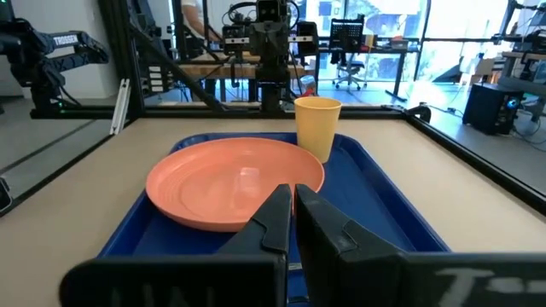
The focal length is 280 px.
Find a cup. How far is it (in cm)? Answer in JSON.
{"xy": [317, 109], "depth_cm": 46.2}
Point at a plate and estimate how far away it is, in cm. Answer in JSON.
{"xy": [211, 183], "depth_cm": 43.8}
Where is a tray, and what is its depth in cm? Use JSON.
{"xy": [359, 188], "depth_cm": 44.2}
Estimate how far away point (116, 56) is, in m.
0.700
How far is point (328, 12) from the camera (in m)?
4.313
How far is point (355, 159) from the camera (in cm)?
52.4
